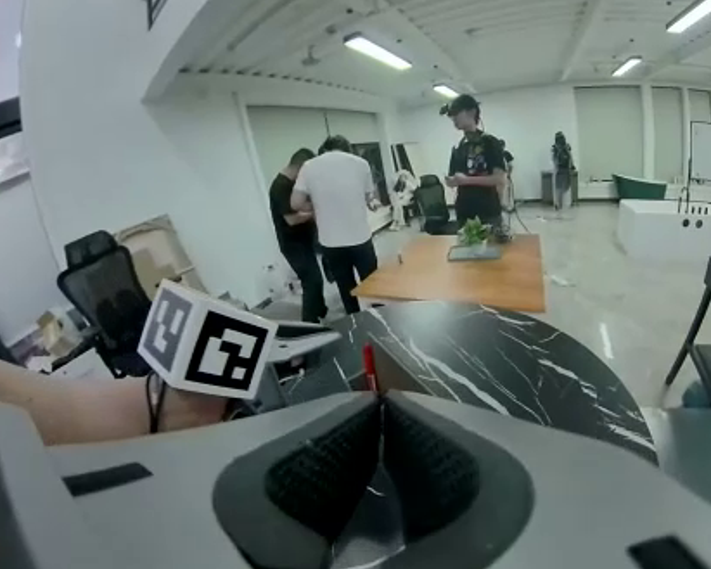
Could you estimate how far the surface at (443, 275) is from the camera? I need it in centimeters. 151.3cm.
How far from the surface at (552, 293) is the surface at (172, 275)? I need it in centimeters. 397.1cm.
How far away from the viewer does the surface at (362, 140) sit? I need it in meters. 5.148m.
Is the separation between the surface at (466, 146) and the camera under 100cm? No.
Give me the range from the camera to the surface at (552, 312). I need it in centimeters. 203.7cm.
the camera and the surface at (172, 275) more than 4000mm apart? No.
